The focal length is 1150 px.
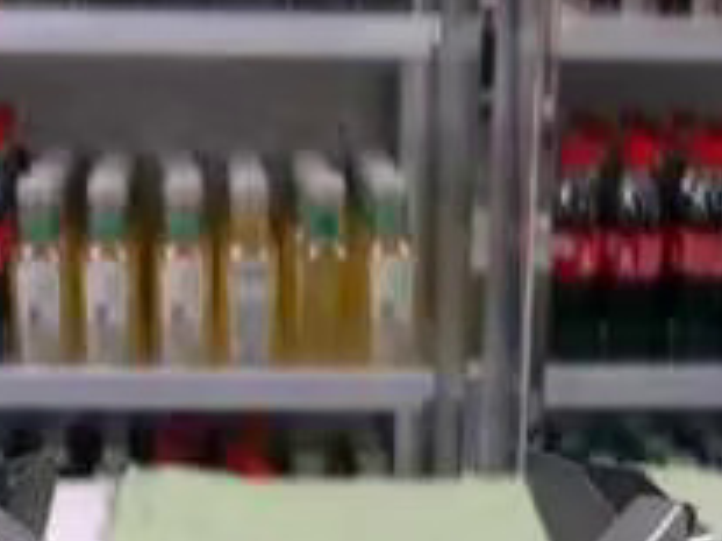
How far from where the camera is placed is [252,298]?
0.901m

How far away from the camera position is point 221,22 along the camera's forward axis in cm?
85.5

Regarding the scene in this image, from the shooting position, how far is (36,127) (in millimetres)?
1065

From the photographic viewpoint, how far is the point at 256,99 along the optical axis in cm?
108.2

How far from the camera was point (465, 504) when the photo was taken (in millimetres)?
570

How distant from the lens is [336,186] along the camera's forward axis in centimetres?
91.1
